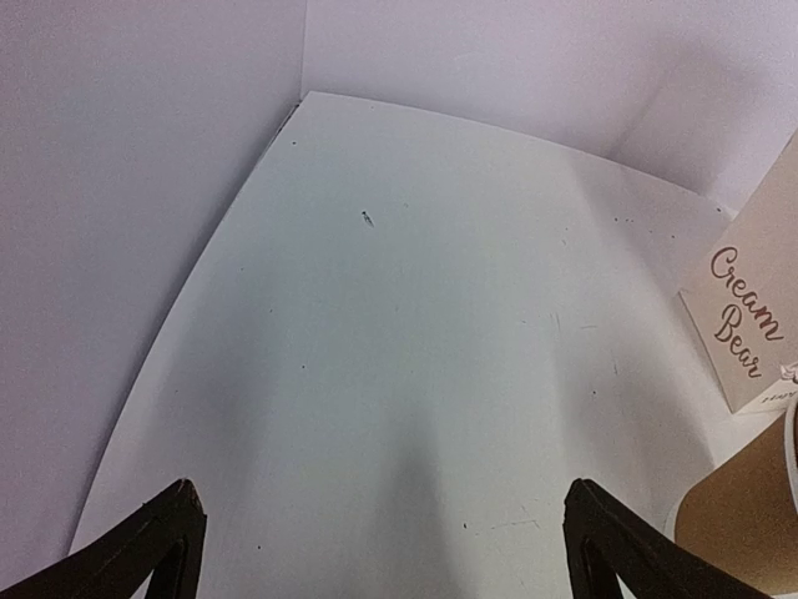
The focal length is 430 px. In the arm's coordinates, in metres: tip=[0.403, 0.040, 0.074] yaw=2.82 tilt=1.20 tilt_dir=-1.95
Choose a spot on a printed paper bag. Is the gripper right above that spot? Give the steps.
Printed paper bag: pixel (741, 292)
Where the gripper would land: (358, 551)
Gap right in the image: about 0.246 m
Gap up in the image: about 0.124 m
Image right, in the arm's axes = (cos(yaw), sin(yaw)) = (cos(2.82), sin(2.82)) = (-0.949, 0.316)
Image up, in the arm's axes = (-sin(yaw), cos(yaw)) = (-0.316, -0.949)
Move = gap right * image right + gap up * image up = 0.246 * (-0.949, 0.316) + 0.124 * (-0.316, -0.949) = (-0.273, -0.040) m
New position = tip + move = (0.403, 0.040) + (-0.273, -0.040) = (0.130, 0.000) m
Distance to move = sqrt((-0.273)^2 + (-0.040)^2) = 0.276 m
Lined up (within 0.02 m)? 0.276 >= 0.02, so no
